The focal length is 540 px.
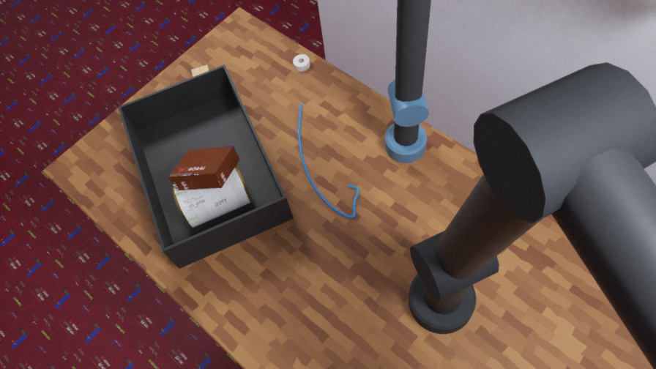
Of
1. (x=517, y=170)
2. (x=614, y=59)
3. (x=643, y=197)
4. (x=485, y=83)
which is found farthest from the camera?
(x=485, y=83)

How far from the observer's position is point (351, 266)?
0.848 metres

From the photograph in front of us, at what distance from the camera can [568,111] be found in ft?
0.990

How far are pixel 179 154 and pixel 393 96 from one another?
1.333ft

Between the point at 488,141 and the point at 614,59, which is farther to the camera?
the point at 614,59

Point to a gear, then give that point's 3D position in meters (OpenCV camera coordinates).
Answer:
[301, 62], at (-0.052, -0.236, 1.055)

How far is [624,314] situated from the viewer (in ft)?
0.956

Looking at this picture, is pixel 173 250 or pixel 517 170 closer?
pixel 517 170

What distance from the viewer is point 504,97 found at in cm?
114.1

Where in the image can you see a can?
[212,200]

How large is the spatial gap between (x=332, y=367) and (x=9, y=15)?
2.231 metres

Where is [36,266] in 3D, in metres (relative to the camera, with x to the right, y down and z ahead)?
(-0.911, 0.258, 1.704)

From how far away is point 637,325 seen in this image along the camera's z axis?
0.938ft

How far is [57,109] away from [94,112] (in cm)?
15.0

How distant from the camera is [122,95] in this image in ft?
6.591

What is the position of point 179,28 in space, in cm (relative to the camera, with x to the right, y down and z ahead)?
(-58.8, -61.7, 214.9)

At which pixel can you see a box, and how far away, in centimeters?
(204, 168), 82.6 centimeters

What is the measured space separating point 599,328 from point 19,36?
232.3 centimetres

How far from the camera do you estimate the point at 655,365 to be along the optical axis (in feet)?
0.936

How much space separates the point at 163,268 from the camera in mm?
876
